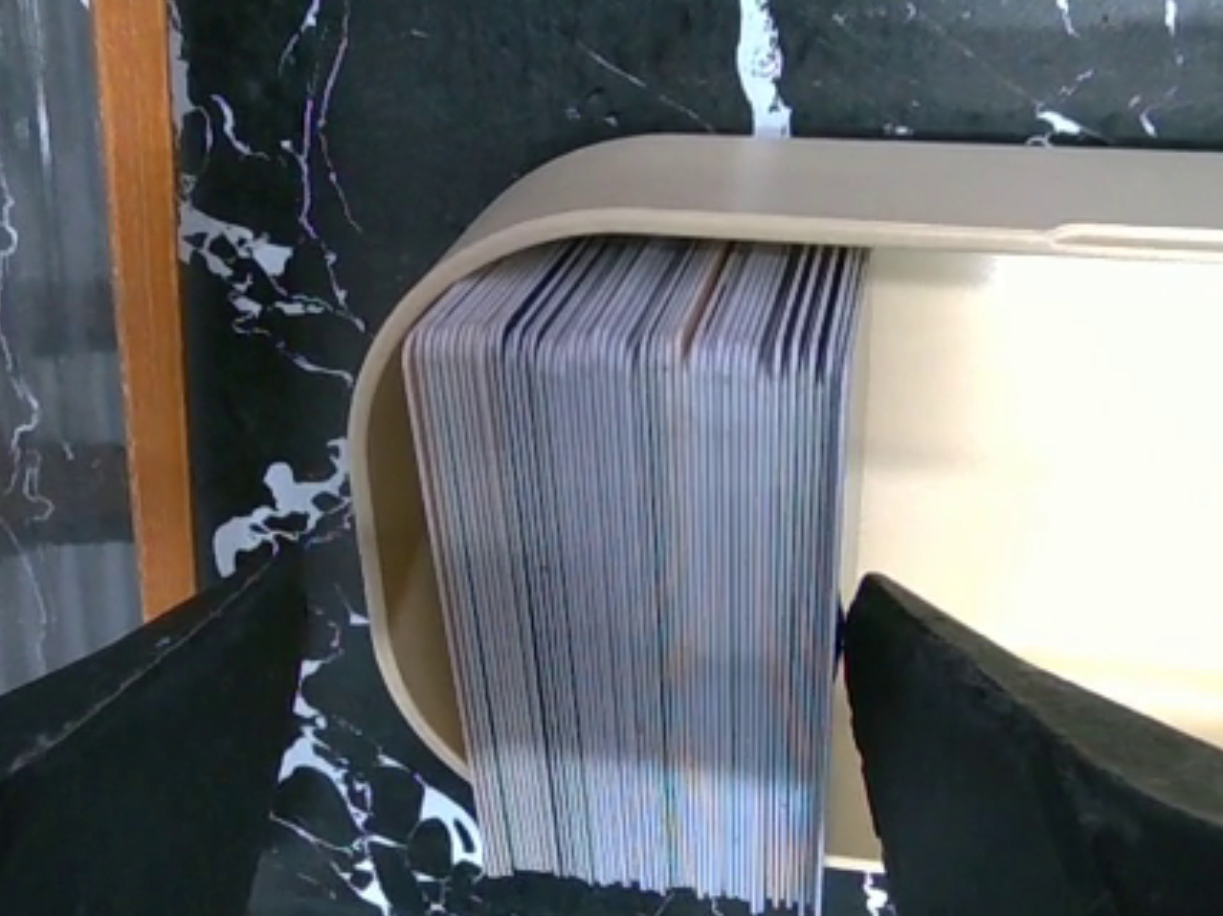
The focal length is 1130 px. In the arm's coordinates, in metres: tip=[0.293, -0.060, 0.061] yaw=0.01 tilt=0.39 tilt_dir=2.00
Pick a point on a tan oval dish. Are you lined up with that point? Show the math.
Tan oval dish: at (1187, 426)
Where the gripper would land: (568, 590)
Offset right in the image ≈ 0.086 m
Offset up in the image ≈ 0.011 m
Image right, in the arm's axes = (cos(yaw), sin(yaw)) = (cos(0.01), sin(0.01)) = (1.000, 0.010)
Image up, in the arm's axes = (-sin(yaw), cos(yaw)) = (-0.010, 1.000)
Move = offset right * image right + offset up * image up = 0.086 * (1.000, 0.010) + 0.011 * (-0.010, 1.000) = (0.086, 0.012) m
New position = tip + move = (0.293, -0.060) + (0.086, 0.012) = (0.379, -0.048) m
Length of the move = sqrt(0.086^2 + 0.012^2) = 0.087 m
Lined up (within 0.02 m)? 0.087 >= 0.02, so no
